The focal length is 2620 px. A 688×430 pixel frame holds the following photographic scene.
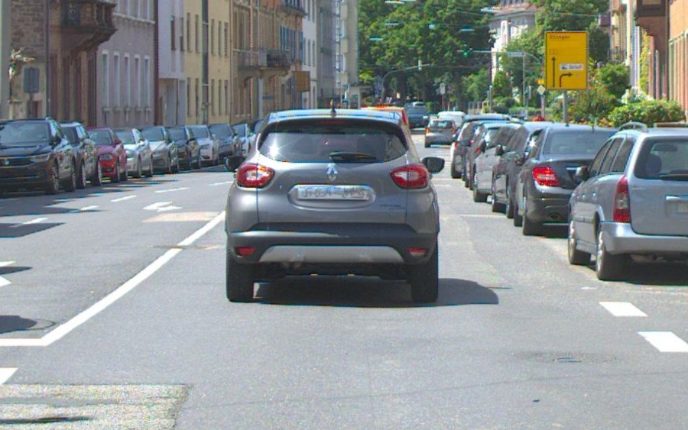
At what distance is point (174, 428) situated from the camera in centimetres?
1282

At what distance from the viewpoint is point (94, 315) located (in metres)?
19.5

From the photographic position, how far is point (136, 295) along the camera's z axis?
22211 millimetres

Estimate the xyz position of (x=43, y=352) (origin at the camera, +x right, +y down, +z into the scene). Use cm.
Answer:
(-191, 87, 1673)

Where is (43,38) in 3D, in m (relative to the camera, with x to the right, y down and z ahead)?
(-9.12, -5.32, 79.52)

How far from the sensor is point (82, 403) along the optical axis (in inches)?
548

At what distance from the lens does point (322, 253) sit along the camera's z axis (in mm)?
20488

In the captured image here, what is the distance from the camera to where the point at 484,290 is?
23.2 m

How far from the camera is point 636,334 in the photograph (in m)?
18.4

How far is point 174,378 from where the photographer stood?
599 inches

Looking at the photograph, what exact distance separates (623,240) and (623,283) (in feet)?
1.72

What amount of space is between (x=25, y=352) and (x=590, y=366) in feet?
11.8

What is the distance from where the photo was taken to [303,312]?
798 inches

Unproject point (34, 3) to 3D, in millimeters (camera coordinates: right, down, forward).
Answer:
(-8529, -5804, 72149)
